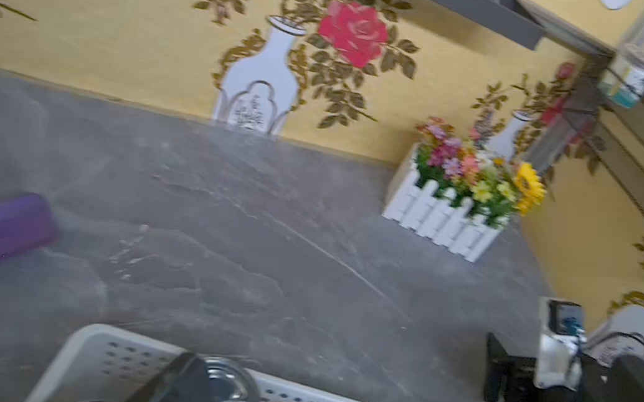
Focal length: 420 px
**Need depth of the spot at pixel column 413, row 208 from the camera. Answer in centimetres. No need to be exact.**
roughly 75 centimetres

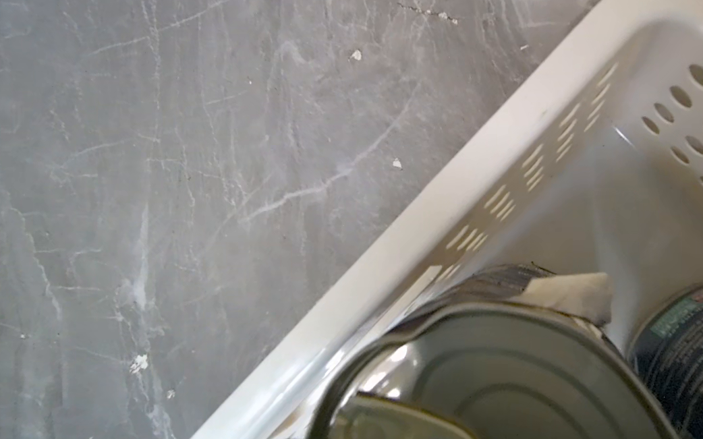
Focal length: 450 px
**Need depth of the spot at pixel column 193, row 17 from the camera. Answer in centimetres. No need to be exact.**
roughly 24 centimetres

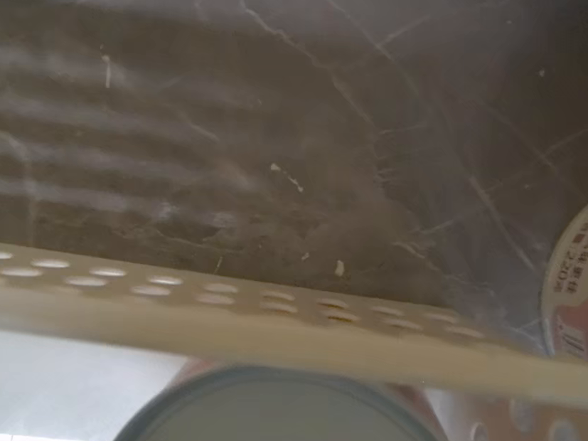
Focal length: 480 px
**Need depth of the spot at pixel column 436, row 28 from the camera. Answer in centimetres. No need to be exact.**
roughly 15 centimetres

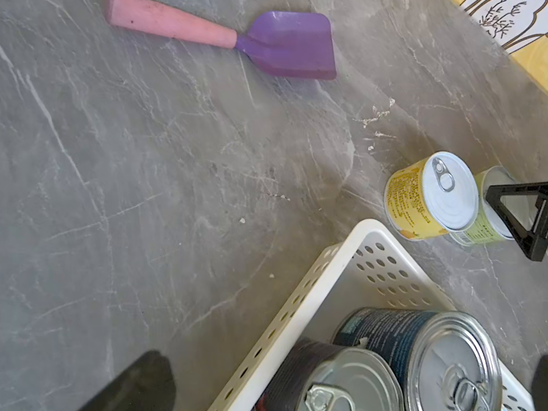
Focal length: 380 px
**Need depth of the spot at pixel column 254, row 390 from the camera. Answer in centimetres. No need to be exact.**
roughly 23 centimetres

